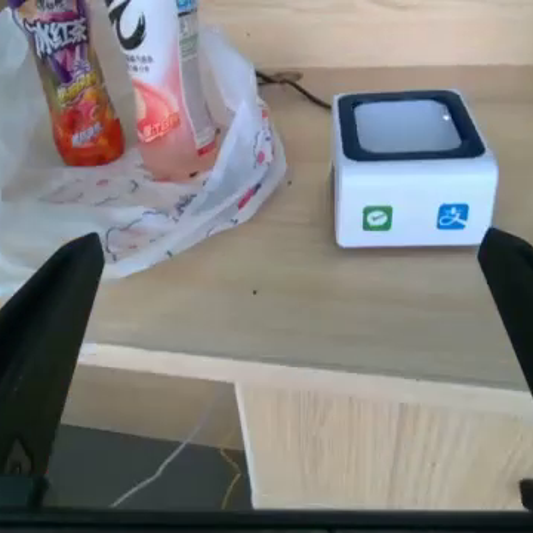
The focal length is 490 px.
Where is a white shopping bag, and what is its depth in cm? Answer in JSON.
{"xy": [40, 208], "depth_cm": 39.3}
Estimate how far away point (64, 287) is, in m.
0.097
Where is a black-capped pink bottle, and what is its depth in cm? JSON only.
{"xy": [166, 82], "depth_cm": 37.3}
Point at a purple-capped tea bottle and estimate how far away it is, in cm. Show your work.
Position in the image: (70, 82)
Edge pixels: (44, 87), (100, 68)
Span in the image = sqrt((100 - 44)^2 + (87 - 68)^2) = 59 px
Actual span ≈ 5.0 cm
Depth = focal length * actual span / span in the image = 490 * 5.0 / 59 = 41.5 cm
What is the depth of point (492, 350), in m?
0.267
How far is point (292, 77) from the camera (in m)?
0.622
